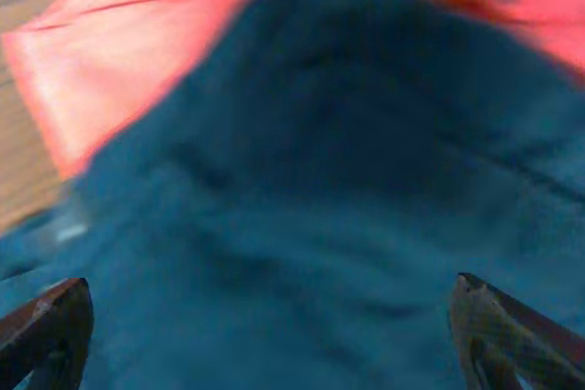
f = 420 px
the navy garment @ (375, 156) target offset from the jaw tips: right by 4 cm, then up by 1 cm, then forward by 8 cm
